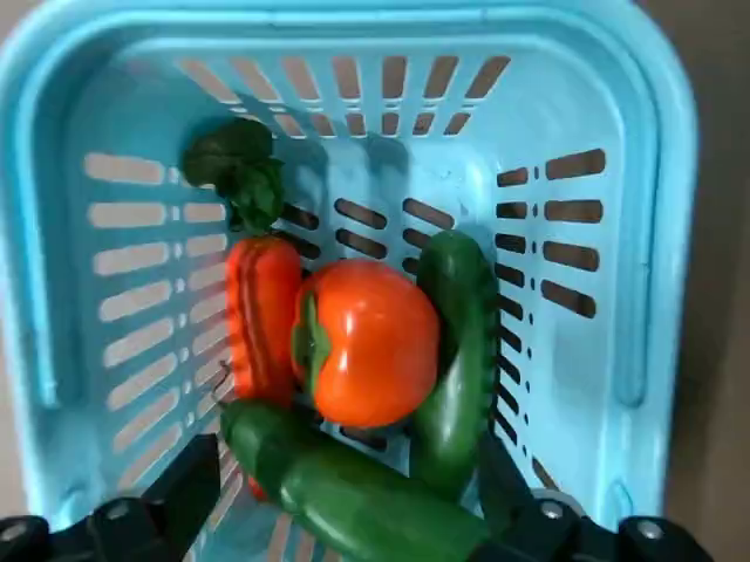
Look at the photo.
> Sighting down the gripper, is the tomato at pixel (366, 324) within 10 millimetres of that line? Write 1 for yes and 0 for no.
0
> Say the move that gets the fingers lined up with the basket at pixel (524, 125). No need to be exact.
right: 74 millimetres, up: 118 millimetres
> Distance the end effector must still advance to come level with the basket? No need to be exact.
59 millimetres
> Should the gripper go up or down in the onboard camera view so it's aimed squarely at the dark green cucumber at pixel (379, 515)?
down
